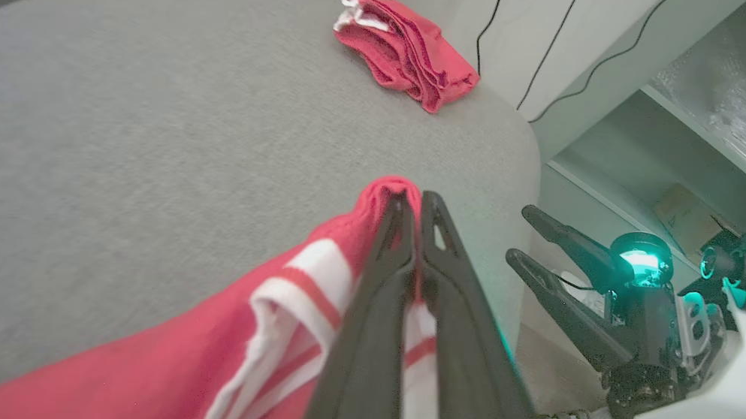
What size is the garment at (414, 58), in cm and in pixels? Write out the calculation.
Physical span ≈ 17.4 cm
Edges: (341, 13), (468, 92)
Apparent span = √((468 - 341)² + (92 - 13)²) = 150 px
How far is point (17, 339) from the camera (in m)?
0.157
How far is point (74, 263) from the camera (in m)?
0.184
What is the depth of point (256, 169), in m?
0.269
